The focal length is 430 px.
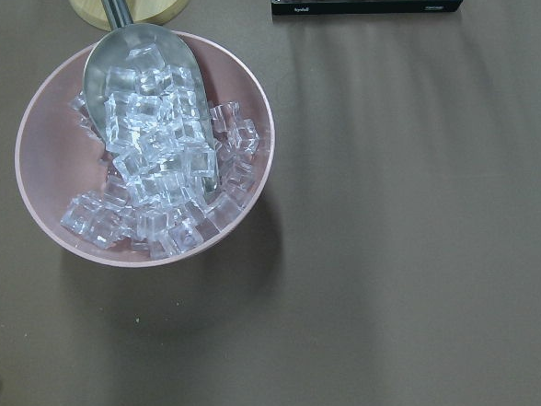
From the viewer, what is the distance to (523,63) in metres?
0.453

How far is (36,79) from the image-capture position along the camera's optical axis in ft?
1.473

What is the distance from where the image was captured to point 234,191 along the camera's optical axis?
1.119 feet

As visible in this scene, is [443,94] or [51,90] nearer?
[51,90]

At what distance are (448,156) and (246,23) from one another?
0.849ft

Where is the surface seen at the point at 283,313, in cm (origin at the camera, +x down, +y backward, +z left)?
(9.7, -37.5, -1.2)

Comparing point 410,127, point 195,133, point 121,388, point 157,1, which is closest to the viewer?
point 195,133

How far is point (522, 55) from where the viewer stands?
0.455 metres

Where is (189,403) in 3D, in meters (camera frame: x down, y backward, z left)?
(0.166, -0.354, 0.067)

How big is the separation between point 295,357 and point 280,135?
0.209 m

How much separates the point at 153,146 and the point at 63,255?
150 millimetres

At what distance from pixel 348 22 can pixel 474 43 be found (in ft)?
0.454

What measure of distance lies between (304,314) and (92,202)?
20.2 cm

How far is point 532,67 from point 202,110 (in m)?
0.358

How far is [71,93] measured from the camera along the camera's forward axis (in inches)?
14.10

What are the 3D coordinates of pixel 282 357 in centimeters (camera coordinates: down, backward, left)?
(13.1, -36.4, -1.0)

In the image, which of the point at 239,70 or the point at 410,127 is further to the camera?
the point at 410,127

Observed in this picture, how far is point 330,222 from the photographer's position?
0.400 metres

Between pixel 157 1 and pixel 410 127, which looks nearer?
pixel 410 127

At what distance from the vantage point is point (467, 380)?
0.358 m

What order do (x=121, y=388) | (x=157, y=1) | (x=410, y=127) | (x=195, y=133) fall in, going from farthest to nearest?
(x=157, y=1) → (x=410, y=127) → (x=121, y=388) → (x=195, y=133)

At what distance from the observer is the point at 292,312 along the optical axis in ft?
1.232

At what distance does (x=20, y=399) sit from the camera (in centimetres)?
35.5
